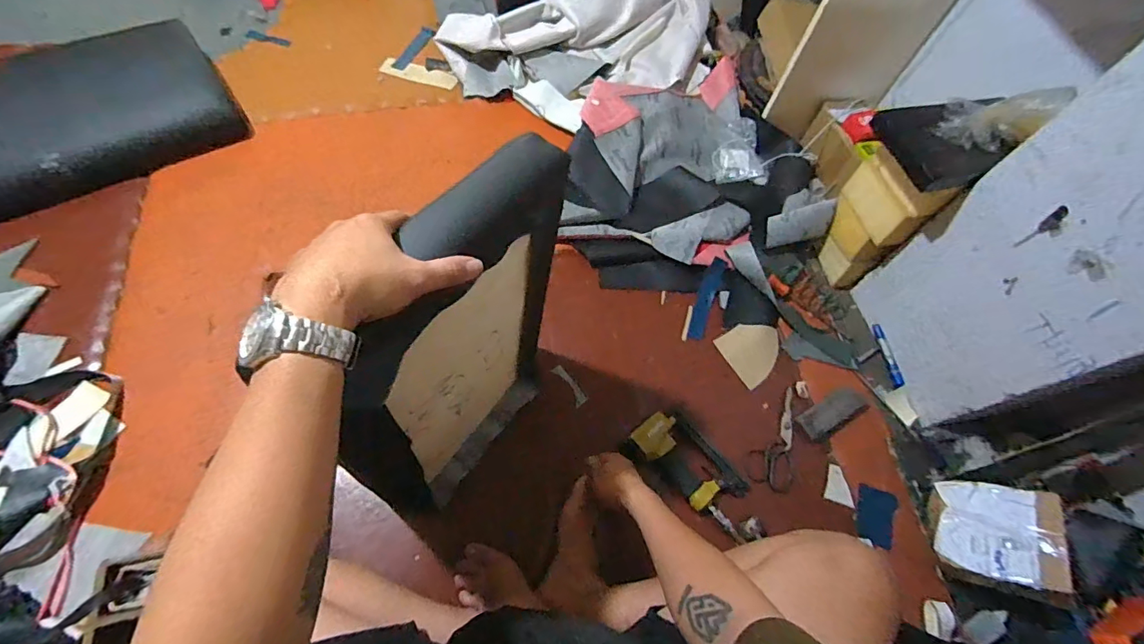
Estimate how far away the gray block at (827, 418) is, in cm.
91.2
